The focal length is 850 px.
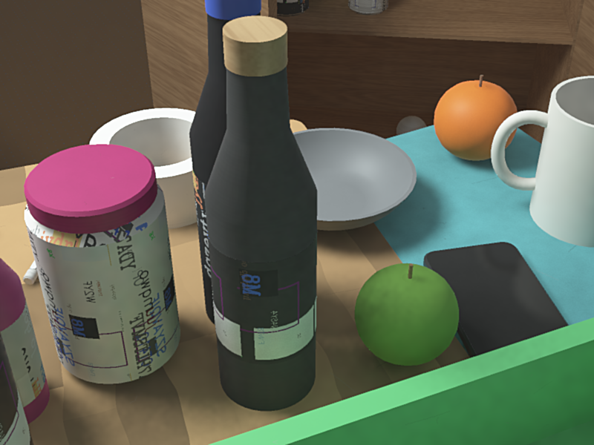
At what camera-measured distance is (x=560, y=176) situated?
2.026 feet

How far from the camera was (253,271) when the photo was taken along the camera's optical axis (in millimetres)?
442

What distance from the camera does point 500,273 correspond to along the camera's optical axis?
0.596 meters

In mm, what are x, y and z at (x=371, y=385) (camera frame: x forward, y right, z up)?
(523, 46, -101)

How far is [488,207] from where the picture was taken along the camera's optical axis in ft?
2.221

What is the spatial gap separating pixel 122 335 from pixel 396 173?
279 millimetres

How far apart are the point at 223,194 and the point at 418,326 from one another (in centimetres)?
15.1

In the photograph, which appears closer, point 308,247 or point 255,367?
point 308,247

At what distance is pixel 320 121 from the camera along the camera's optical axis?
5.670 ft

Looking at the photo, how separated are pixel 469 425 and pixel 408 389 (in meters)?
0.051

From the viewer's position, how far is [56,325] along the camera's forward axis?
19.83 inches

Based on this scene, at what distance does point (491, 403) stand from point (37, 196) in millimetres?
266

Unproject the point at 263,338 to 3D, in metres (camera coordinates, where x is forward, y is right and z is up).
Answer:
(0.471, -0.019, -0.065)

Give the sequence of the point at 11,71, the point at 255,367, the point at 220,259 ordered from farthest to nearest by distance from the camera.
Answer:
the point at 11,71, the point at 255,367, the point at 220,259

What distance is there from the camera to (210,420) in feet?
1.647

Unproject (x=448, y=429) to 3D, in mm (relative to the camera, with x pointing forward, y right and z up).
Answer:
(442, 79, -108)

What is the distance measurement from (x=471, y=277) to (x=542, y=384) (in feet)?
0.487

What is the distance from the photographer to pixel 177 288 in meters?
0.597

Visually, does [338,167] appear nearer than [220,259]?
No

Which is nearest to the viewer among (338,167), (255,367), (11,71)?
(255,367)

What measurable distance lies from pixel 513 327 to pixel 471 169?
204 mm

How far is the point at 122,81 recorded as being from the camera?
2560 mm
